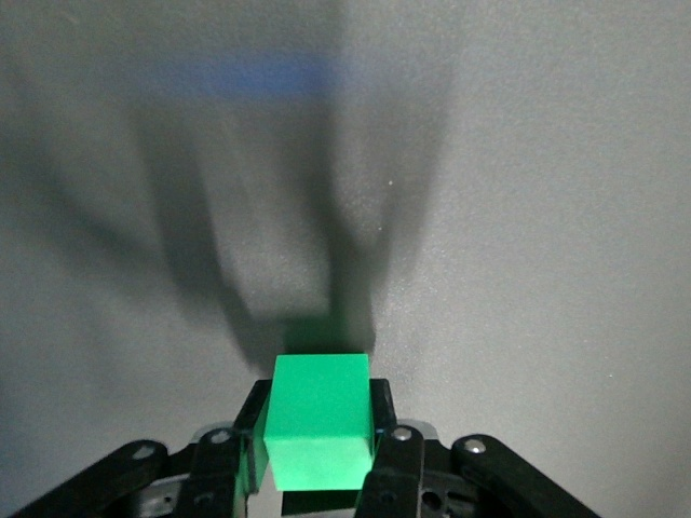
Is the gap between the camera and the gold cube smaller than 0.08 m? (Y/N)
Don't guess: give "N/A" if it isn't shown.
N/A

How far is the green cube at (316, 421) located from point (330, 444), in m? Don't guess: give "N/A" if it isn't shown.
0.008 m or so.

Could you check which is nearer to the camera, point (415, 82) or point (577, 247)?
Point (415, 82), it seems.

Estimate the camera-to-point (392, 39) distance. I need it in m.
I'd say 0.107 m.

